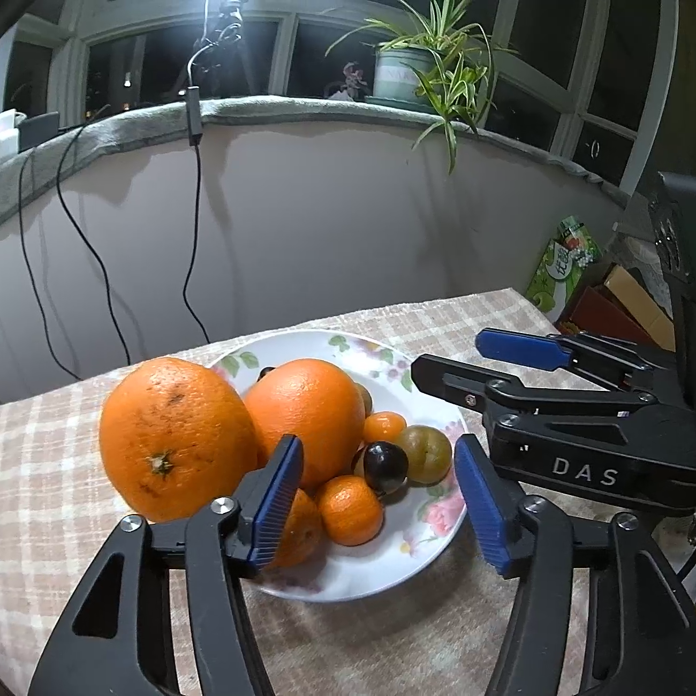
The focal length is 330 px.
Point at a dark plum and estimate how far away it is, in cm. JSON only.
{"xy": [384, 464], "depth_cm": 15.0}
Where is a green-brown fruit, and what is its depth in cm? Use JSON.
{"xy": [426, 453], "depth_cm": 16.6}
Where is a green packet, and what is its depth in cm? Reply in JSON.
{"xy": [562, 263], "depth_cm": 66.7}
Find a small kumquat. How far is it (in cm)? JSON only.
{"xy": [384, 427], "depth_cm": 18.6}
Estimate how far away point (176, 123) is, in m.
0.23
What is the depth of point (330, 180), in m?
0.38
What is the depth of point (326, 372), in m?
0.17
